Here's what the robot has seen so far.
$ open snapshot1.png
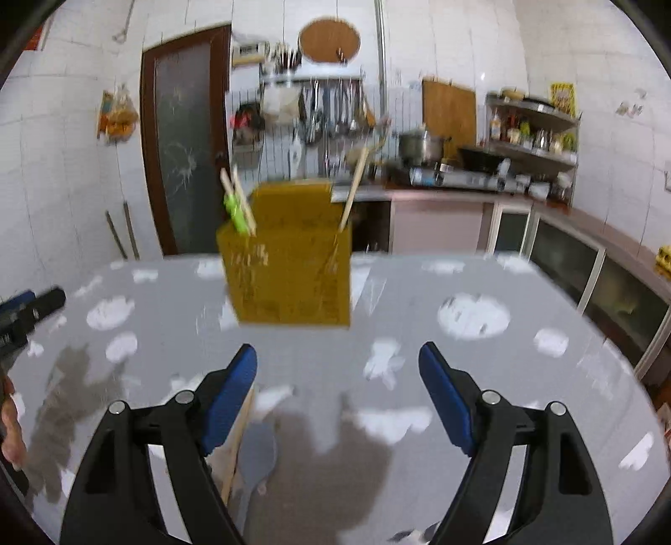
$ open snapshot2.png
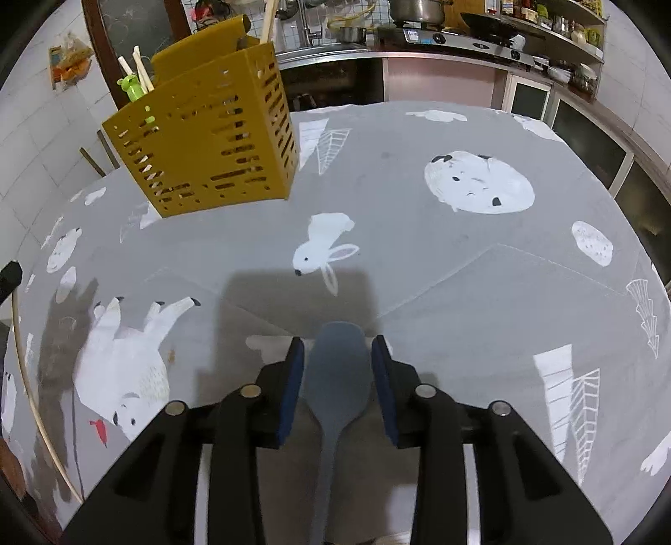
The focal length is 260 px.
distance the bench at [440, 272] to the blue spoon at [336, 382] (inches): 3.5
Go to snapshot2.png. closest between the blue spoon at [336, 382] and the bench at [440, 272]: blue spoon
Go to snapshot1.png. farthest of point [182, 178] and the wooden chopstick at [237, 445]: point [182, 178]
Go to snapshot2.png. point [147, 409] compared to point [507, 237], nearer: point [147, 409]
